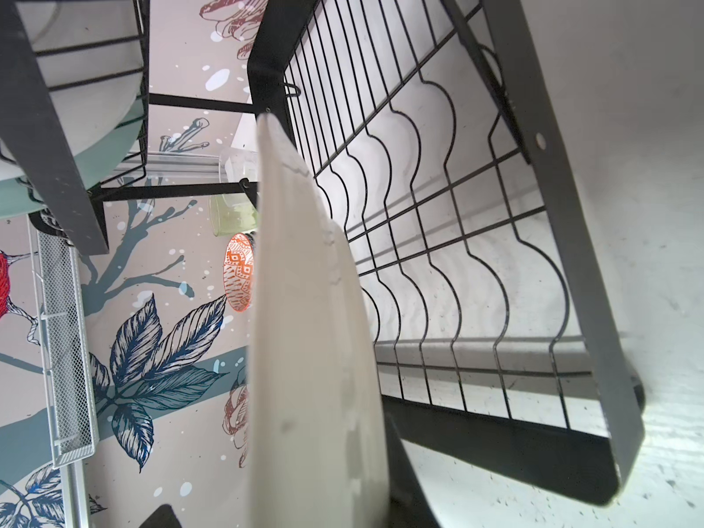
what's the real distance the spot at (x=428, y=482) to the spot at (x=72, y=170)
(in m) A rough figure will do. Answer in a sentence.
My estimate is 0.37 m.

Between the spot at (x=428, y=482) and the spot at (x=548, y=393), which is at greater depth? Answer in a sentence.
The spot at (x=428, y=482) is the more distant one.

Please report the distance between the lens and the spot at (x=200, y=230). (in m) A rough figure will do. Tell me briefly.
Looks like 0.77 m.

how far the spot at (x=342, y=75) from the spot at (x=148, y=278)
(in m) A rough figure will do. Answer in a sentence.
They're about 0.64 m apart.

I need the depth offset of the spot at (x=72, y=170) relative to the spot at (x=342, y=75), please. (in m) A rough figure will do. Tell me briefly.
About -0.17 m.

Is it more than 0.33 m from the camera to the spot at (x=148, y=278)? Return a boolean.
True

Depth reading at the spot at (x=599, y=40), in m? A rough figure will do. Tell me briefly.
0.16 m from the camera.

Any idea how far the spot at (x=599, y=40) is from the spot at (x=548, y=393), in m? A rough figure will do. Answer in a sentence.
I get 0.20 m.

